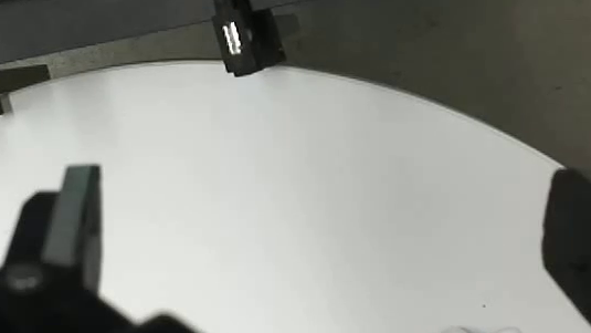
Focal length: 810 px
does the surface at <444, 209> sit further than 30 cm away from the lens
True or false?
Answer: true
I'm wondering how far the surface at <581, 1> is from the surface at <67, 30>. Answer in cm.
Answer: 99.5 cm
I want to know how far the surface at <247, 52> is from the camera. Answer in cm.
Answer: 46.3 cm
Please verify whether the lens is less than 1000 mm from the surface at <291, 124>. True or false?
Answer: true
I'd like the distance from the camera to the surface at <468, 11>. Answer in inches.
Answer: 51.6 in
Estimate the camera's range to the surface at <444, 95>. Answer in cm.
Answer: 134.3 cm
